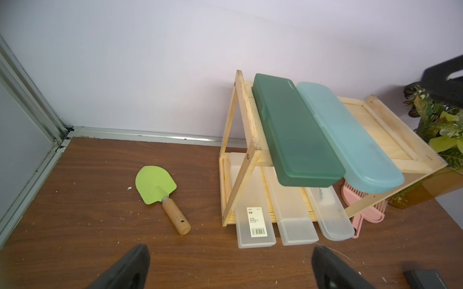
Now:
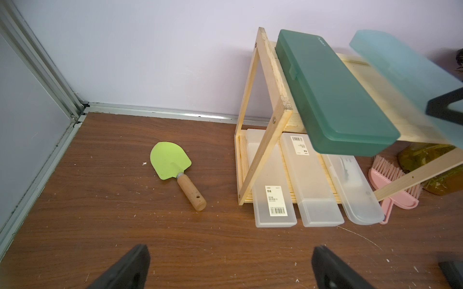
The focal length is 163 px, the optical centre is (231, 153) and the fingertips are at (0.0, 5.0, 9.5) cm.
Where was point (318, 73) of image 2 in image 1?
[284, 116]
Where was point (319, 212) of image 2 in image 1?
[296, 231]
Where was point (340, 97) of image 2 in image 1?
[300, 138]
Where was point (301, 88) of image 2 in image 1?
[270, 130]
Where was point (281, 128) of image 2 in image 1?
[253, 163]
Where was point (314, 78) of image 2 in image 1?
[280, 122]
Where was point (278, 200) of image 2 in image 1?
[259, 220]
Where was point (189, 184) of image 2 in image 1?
[174, 208]
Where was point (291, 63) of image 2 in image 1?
[263, 105]
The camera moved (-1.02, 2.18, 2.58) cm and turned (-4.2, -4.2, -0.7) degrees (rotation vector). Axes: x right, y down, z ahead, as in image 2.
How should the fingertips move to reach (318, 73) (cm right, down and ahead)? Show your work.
Match in image 1: (284, 116)
Lens distortion: small, but non-square pixels can throw off triangulation
Depth by eye ≈ 17.7 cm
Right of the camera ≈ 9.5 cm
Down from the camera ≈ -8.2 cm
Offset = (right, down, depth) - fingertips = (9.5, -8.2, 17.7) - (0.0, 5.0, 9.5) = (9.5, -13.2, 8.2) cm
If I closed now, would that point be between the fingertips? no
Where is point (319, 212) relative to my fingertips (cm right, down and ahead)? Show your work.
Match in image 1: (296, 231)
Lens distortion: small
Without the rotation = (296, 231) rotated by (4.2, 4.2, 0.7) degrees = (307, 220)
Shift in x = 307 - 319 = -12 px
Pixels from centre = 307 - 231 = 76 px
Depth = (focal length * move right - pixels from centre * move ahead) / shift = (163 * (-1.02) - 76 * 2.58) / (-12) = (-166.26 - 196.08) / (-12) = -362.34 / (-12) = 30.2 cm
Right of the camera ≈ 16.3 cm
Down from the camera ≈ 10.1 cm
Offset = (right, down, depth) - fingertips = (16.3, 10.1, 30.2) - (0.0, 5.0, 9.5) = (16.3, 5.1, 20.7) cm
If I closed now, would that point be between the fingertips? no
